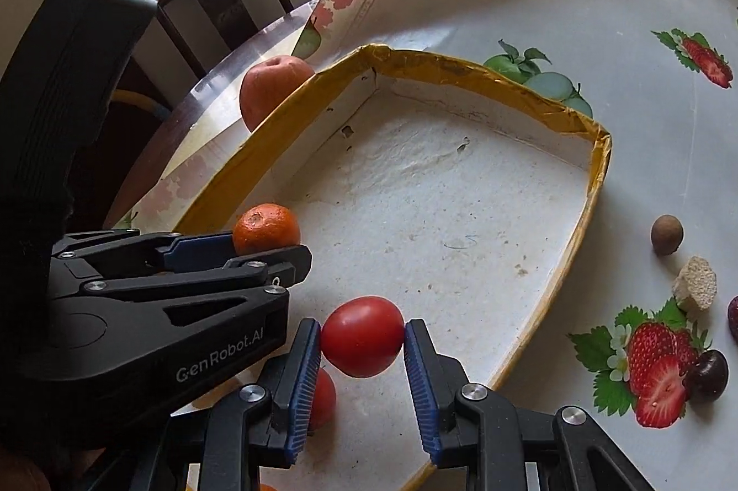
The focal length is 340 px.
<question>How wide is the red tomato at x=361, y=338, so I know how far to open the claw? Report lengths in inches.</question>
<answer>1.1 in.</answer>
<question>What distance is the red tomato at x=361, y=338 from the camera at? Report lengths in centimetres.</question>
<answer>11.5 cm.</answer>
